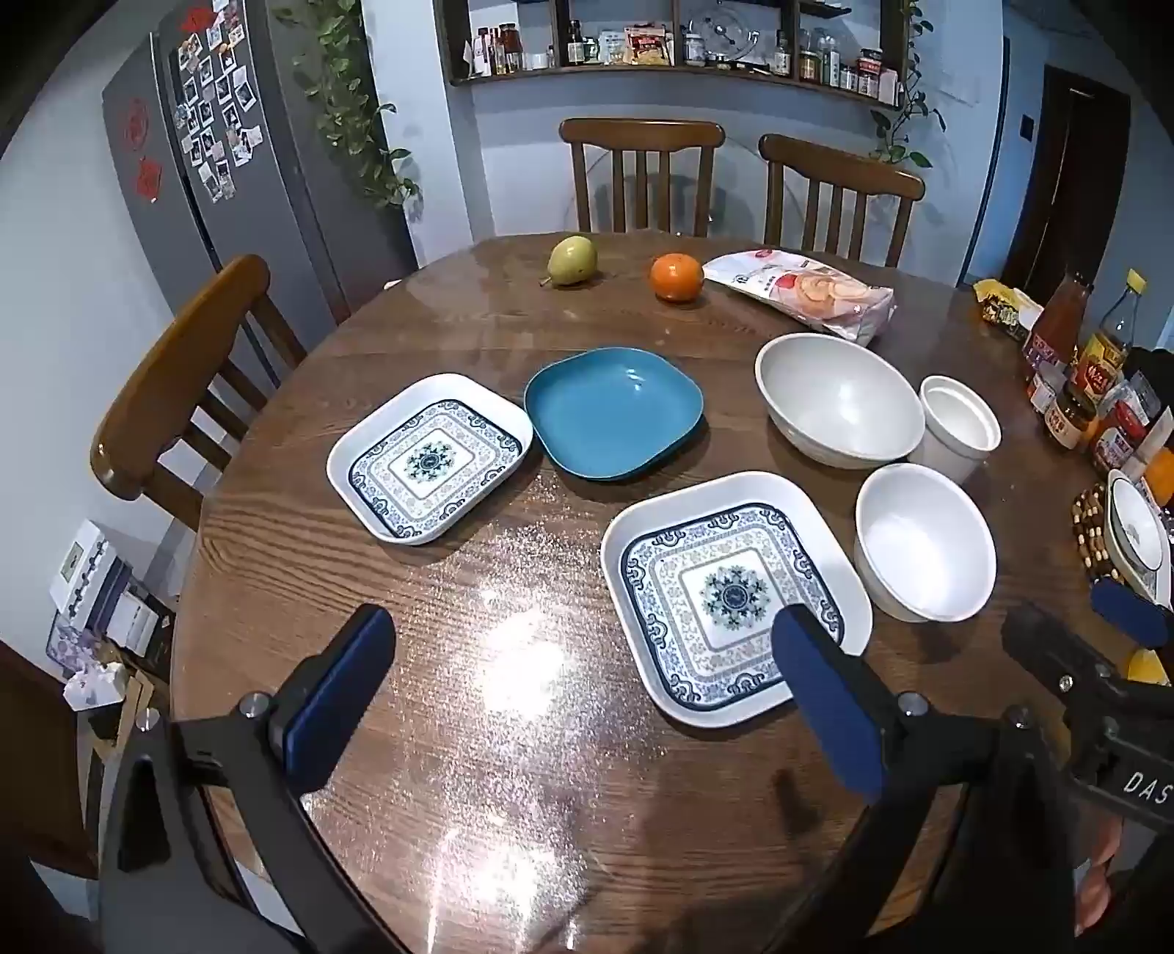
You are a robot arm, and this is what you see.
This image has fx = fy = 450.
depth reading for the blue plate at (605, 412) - 0.367 meters
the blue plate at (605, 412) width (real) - 0.130 meters
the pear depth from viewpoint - 0.486 meters
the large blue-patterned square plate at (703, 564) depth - 0.276 meters
